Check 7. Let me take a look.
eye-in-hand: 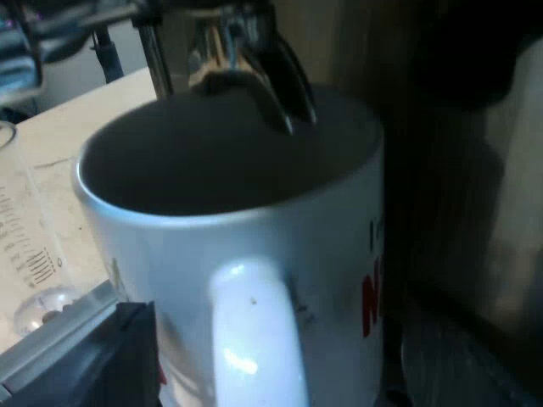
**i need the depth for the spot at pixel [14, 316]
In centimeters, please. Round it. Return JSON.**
{"value_cm": 30}

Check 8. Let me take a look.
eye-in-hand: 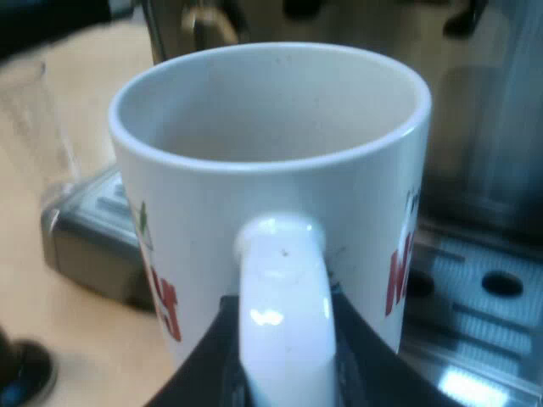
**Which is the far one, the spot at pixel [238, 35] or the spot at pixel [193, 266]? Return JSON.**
{"value": "spot at pixel [238, 35]"}

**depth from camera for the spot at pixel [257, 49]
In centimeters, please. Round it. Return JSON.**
{"value_cm": 17}

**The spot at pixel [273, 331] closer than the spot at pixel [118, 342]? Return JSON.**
{"value": true}

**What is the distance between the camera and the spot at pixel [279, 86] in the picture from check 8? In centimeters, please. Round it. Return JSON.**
{"value_cm": 18}

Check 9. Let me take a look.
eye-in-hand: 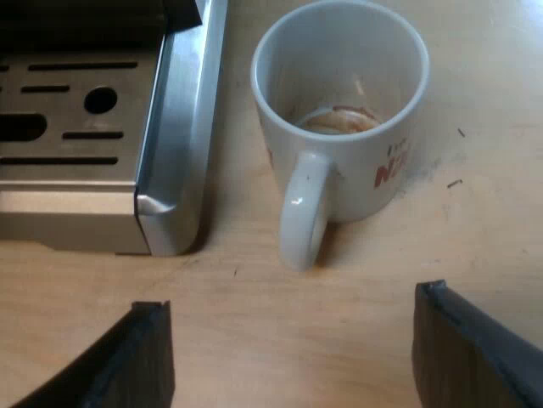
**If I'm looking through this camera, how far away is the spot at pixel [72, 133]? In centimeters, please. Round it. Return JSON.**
{"value_cm": 28}

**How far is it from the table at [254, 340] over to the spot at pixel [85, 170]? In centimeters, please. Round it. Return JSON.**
{"value_cm": 13}

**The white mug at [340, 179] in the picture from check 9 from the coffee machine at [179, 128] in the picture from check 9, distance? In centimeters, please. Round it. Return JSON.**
{"value_cm": 9}

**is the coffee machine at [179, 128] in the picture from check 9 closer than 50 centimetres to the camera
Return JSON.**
{"value": true}

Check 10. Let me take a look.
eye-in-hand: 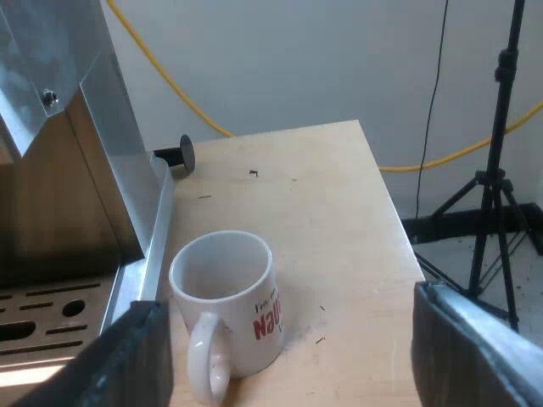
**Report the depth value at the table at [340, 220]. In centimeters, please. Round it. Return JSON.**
{"value_cm": 58}

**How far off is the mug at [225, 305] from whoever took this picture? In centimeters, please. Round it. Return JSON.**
{"value_cm": 38}

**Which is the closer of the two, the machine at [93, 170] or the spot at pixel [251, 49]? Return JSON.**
{"value": "machine at [93, 170]"}

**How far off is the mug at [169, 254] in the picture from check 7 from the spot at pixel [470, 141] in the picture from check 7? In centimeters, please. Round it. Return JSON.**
{"value_cm": 8}

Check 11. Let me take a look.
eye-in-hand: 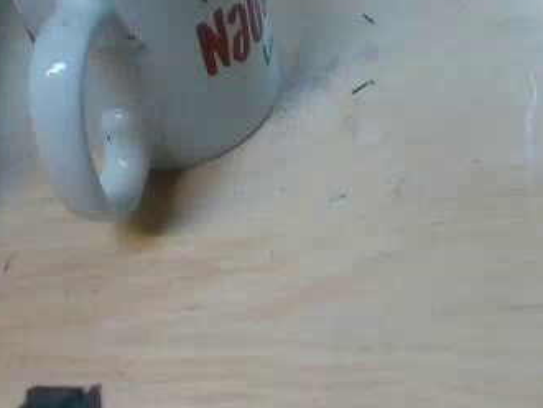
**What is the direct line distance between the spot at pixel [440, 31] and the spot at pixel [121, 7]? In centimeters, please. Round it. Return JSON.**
{"value_cm": 14}

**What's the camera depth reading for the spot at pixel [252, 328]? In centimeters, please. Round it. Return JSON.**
{"value_cm": 32}

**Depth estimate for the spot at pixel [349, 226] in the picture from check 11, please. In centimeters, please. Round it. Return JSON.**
{"value_cm": 34}

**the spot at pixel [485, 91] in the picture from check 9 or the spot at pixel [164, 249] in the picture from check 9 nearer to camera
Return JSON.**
{"value": "spot at pixel [164, 249] in the picture from check 9"}

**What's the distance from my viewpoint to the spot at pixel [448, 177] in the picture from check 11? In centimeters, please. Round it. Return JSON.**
{"value_cm": 34}

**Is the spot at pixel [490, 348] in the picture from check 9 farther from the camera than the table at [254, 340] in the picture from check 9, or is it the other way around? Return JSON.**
{"value": "table at [254, 340] in the picture from check 9"}

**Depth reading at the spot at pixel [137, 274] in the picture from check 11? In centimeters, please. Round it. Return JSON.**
{"value_cm": 33}

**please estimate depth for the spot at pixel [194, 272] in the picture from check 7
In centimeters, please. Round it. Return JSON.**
{"value_cm": 11}

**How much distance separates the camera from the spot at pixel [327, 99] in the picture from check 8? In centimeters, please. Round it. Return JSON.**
{"value_cm": 18}

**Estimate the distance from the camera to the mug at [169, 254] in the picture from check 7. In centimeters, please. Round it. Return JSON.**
{"value_cm": 11}

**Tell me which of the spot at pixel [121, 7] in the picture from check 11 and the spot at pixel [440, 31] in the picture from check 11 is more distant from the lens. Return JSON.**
{"value": "spot at pixel [440, 31] in the picture from check 11"}

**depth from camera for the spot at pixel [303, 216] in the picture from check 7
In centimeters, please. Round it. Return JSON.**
{"value_cm": 11}

